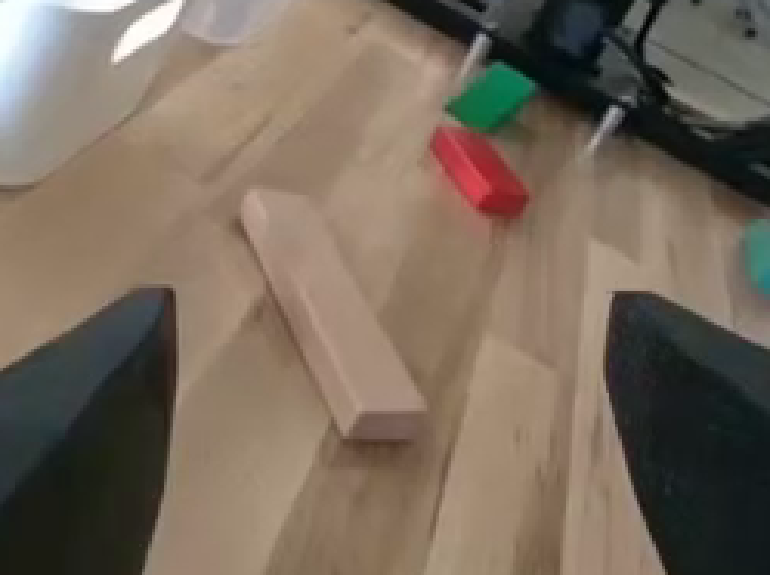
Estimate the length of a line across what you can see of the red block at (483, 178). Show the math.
True size: about 6.3 cm
Edges: (442, 128), (515, 216)
Size in the image = sqrt((515 - 442)^2 + (216 - 128)^2) = 114 px
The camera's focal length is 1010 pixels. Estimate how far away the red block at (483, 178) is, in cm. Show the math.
Distance from the camera = focal length * true size / size in the image = 1010 * 6.3 / 114 = 55.8 cm
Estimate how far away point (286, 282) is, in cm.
37.6
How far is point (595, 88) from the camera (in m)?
0.707
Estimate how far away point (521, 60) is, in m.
0.715
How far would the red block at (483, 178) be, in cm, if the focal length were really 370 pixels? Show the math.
Distance from the camera = focal length * true size / size in the image = 370 * 6.3 / 114 = 20.4 cm
